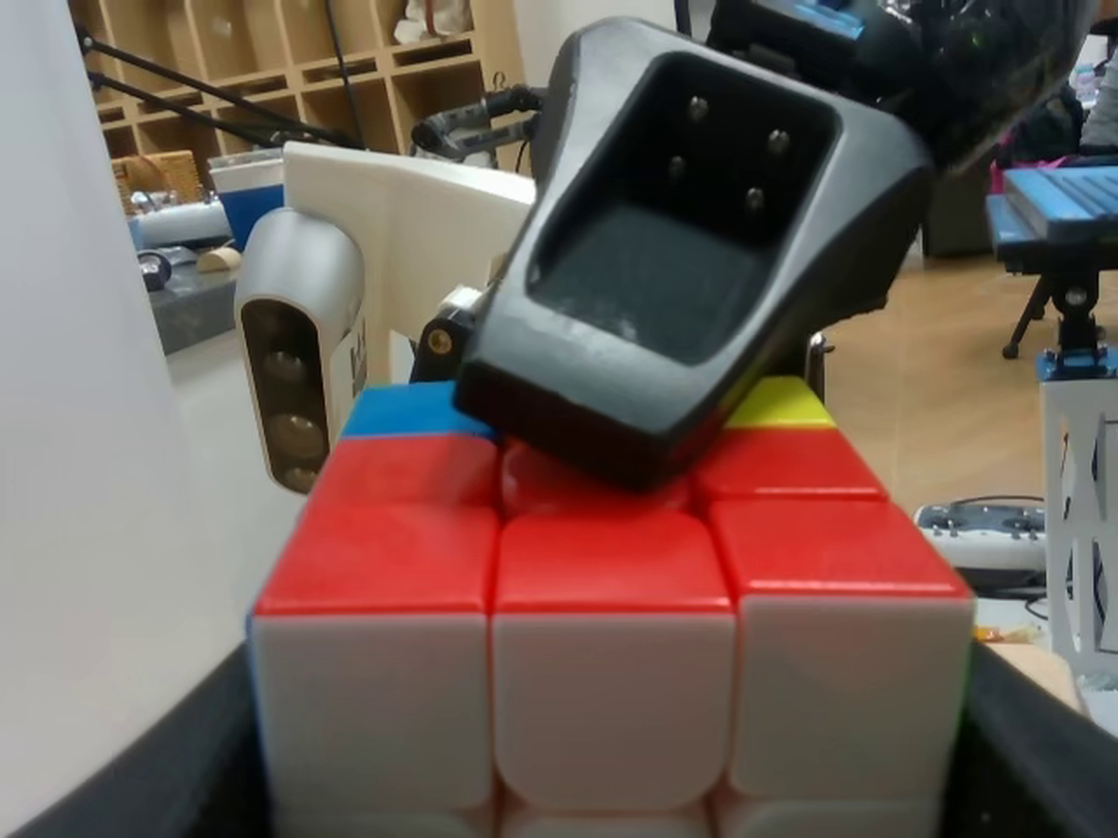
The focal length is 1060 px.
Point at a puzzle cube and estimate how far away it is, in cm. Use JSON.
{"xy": [367, 629], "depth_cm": 7.8}
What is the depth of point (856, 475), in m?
0.10
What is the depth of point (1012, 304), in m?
4.32
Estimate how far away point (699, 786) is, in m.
0.08
